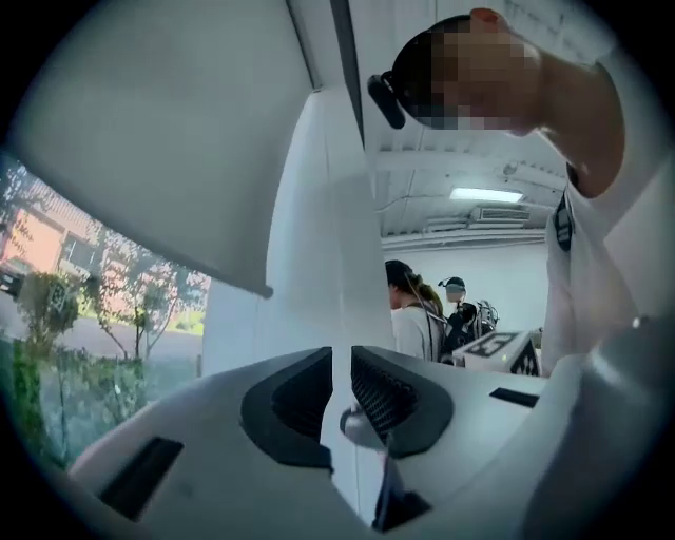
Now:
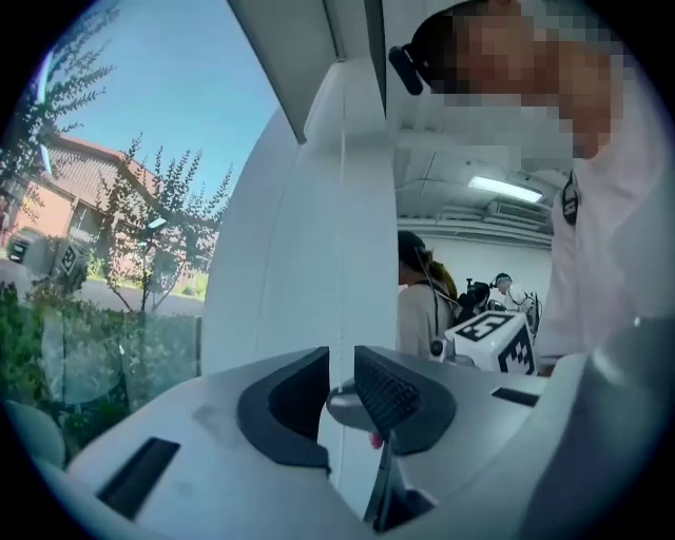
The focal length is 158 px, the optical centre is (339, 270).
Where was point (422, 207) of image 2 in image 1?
[407, 223]
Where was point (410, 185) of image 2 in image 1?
[393, 204]
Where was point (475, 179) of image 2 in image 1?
[456, 190]
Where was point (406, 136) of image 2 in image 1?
[385, 158]
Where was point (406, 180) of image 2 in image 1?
[389, 200]
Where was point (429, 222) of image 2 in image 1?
[416, 236]
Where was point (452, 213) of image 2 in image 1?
[438, 225]
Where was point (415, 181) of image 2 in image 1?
[397, 200]
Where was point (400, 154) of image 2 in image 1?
[380, 175]
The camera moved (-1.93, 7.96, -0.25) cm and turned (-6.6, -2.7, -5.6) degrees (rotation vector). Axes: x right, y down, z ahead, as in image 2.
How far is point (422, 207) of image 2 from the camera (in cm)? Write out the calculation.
Same point in image 1: (407, 223)
Lens distortion: too large to triangulate
Depth by eye ≈ 222.0 cm
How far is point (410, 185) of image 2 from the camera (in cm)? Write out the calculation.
Same point in image 1: (393, 204)
Lens distortion: too large to triangulate
Depth by eye ≈ 182.4 cm
